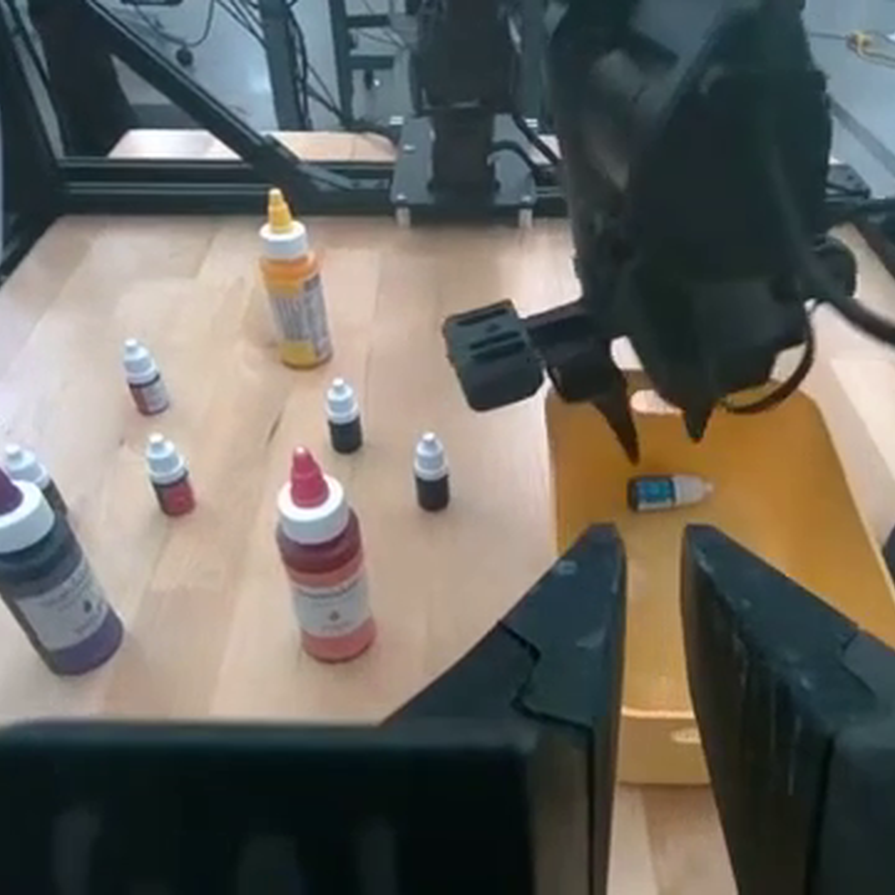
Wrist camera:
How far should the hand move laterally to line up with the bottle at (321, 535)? left: 11 cm
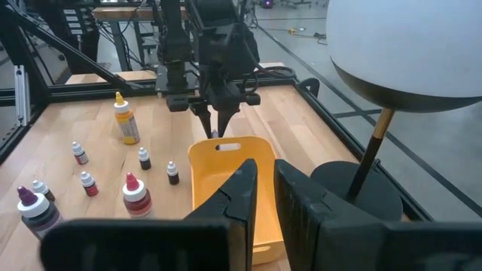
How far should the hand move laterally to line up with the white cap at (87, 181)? left: 27 cm
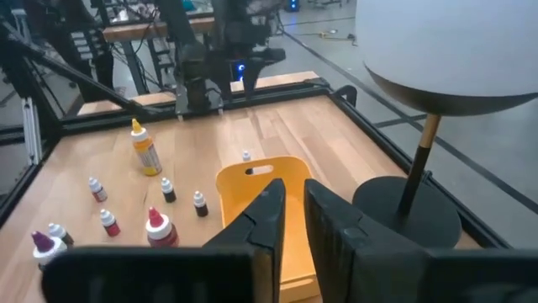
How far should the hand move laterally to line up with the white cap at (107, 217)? left: 26 cm
